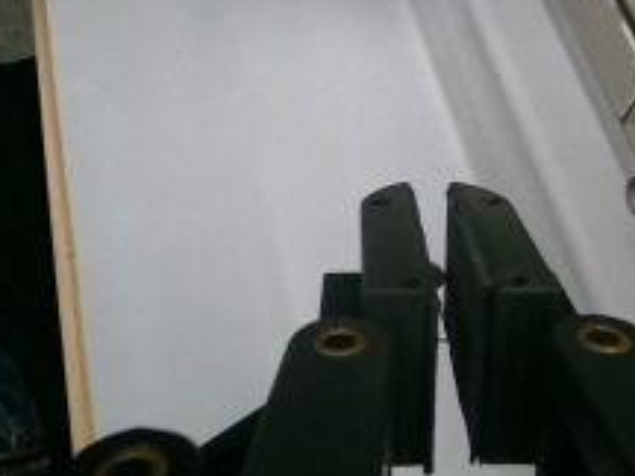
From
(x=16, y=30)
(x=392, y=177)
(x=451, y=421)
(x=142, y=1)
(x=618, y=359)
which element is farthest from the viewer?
(x=16, y=30)

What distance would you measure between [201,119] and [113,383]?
8.1cm

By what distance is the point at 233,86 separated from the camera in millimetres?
203

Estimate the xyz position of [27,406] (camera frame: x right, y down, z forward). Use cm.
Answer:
(-11.2, 6.5, 26.5)

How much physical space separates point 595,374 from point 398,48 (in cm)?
15.7

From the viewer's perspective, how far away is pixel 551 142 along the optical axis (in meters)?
0.187

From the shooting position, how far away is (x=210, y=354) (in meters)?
0.181

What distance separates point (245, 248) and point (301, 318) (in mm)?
26

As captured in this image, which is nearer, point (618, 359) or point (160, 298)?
point (618, 359)

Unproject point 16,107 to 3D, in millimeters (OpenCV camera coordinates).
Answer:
(-147, -65, 324)

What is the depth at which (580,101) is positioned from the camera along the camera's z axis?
189 mm

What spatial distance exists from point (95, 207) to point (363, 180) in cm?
8.0

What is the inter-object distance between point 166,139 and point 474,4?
0.109m

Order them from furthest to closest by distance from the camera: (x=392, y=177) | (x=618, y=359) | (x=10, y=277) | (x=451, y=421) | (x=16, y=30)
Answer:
(x=16, y=30), (x=10, y=277), (x=392, y=177), (x=451, y=421), (x=618, y=359)

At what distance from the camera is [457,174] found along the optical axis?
7.37 inches

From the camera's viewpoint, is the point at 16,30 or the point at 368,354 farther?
the point at 16,30

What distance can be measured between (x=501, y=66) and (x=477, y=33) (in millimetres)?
14

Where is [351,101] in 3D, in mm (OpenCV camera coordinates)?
(11, -43, 197)

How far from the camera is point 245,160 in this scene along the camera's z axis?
7.70 inches

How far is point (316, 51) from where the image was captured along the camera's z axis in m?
0.203

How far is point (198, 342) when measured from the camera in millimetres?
182

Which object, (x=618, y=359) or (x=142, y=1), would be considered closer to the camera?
(x=618, y=359)

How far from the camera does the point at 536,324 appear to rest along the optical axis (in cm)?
7.3
